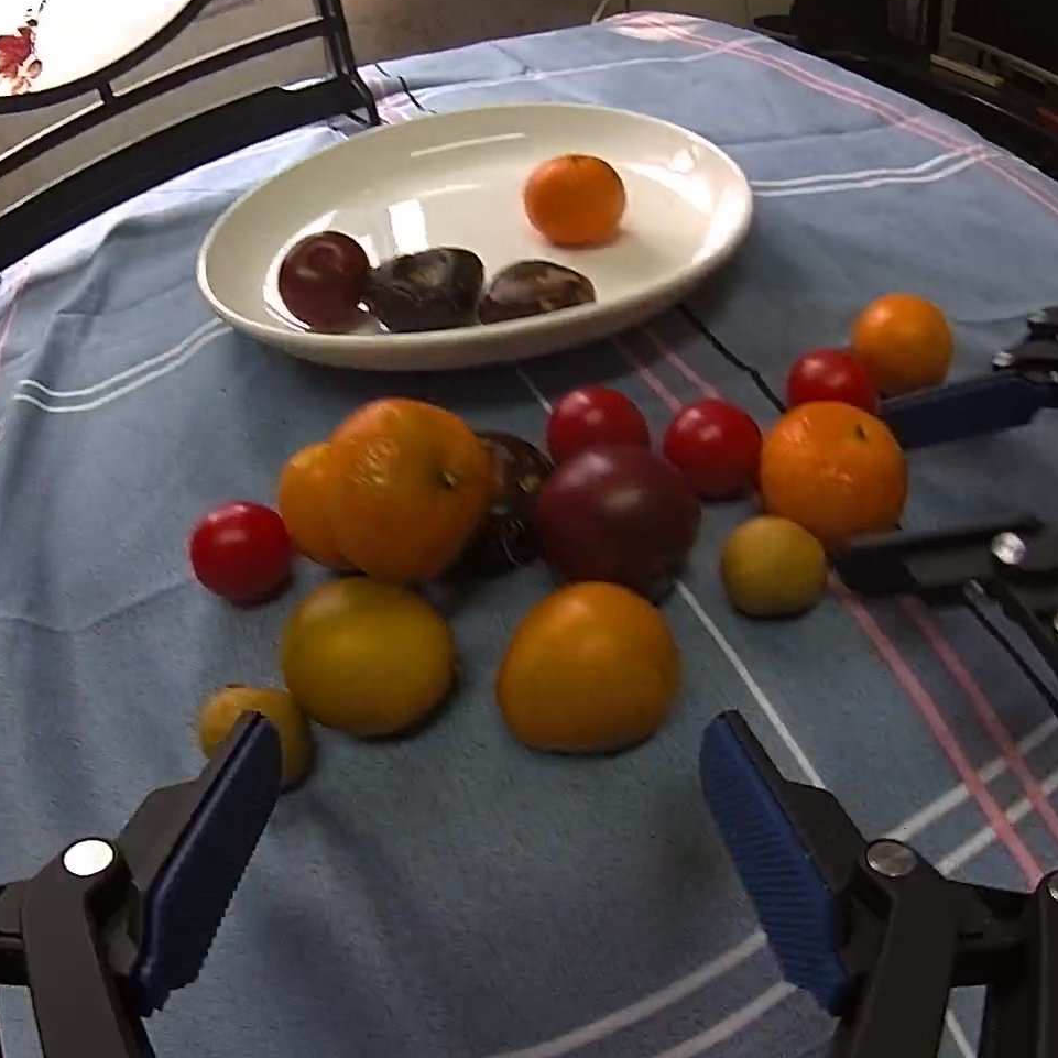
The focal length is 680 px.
[request] Suppose two copies of the large orange located at (830, 476) slid sideways at the same speed in opposite directions. Which way, left or right, is the one that exits the photo first going?
[reply] right
[request] Would sliding the dark plum a little rightward in the image bring it nearer to the large orange located at (830, 476)?
[reply] yes
[request] Scanning this photo from top to bottom, which of the dark plum or the orange fruit located at (588, 668) do you reach last?
[reply] the orange fruit
[request] To remove the dark plum from the shot by discarding one half, left or right, which half goes?
[reply] left
